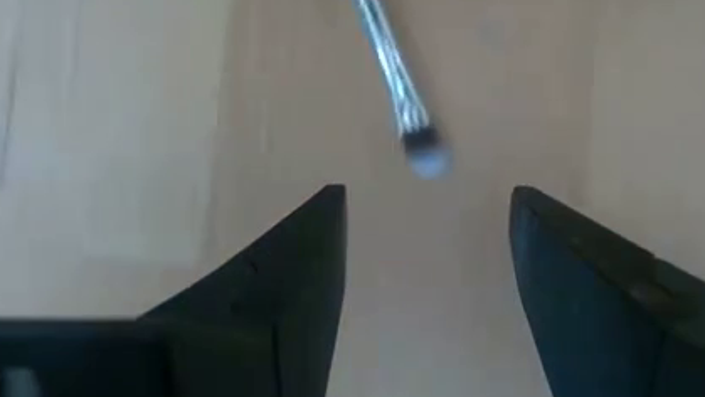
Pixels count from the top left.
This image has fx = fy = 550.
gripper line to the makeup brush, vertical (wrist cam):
7 mm up
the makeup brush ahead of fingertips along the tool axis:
25 mm
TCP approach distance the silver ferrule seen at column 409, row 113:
29 mm
